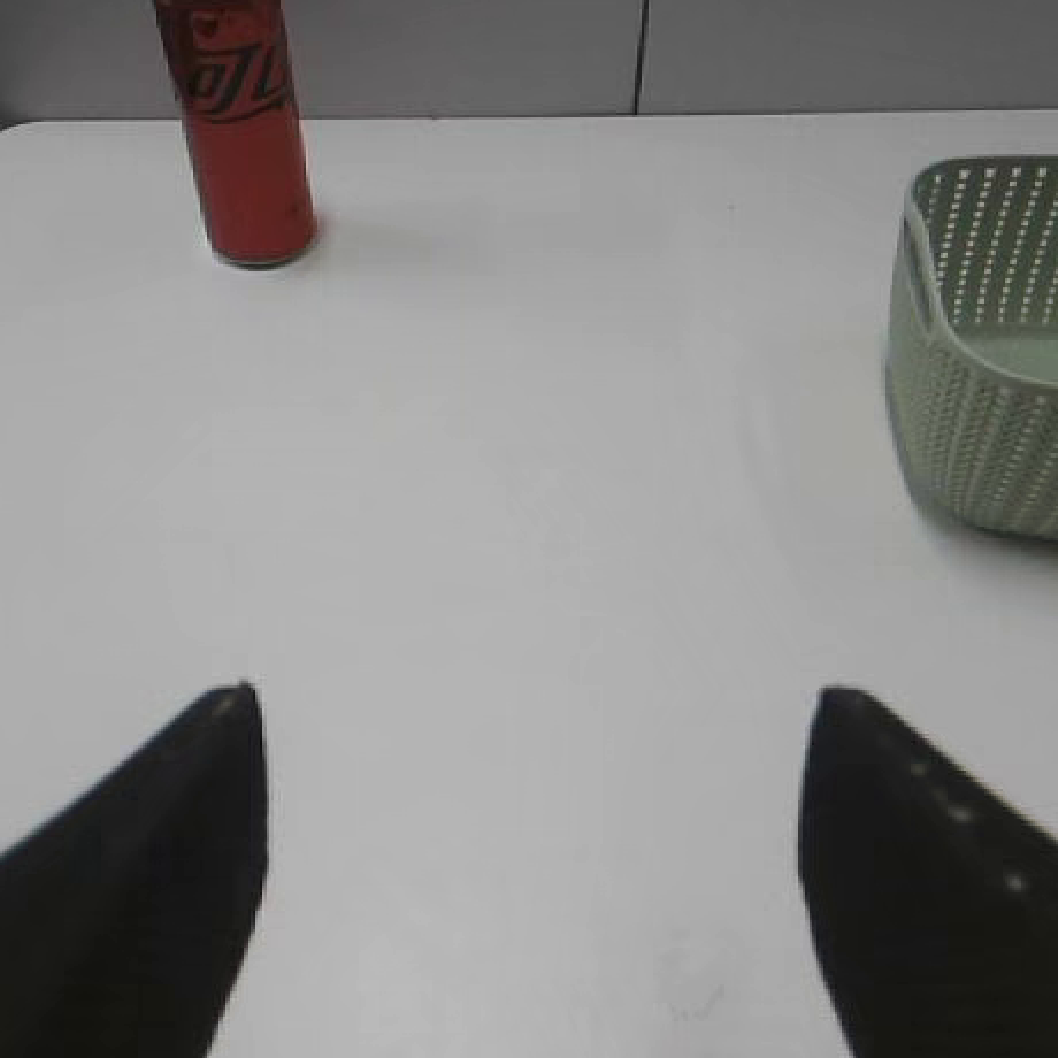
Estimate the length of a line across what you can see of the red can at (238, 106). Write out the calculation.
Real size: about 5.4 cm
Edge pixels: (182, 115), (293, 98)
Apparent size = sqrt((293 - 182)^2 + (115 - 98)^2) = 112 px
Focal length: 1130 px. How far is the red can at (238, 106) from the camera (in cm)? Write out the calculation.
Depth = focal length * real size / apparent size = 1130 * 5.4 / 112 = 54.5 cm
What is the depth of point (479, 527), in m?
0.476
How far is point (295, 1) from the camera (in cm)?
67.7
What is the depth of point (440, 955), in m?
0.354
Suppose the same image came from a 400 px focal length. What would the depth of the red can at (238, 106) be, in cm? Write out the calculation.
Depth = focal length * real size / apparent size = 400 * 5.4 / 112 = 19.3 cm
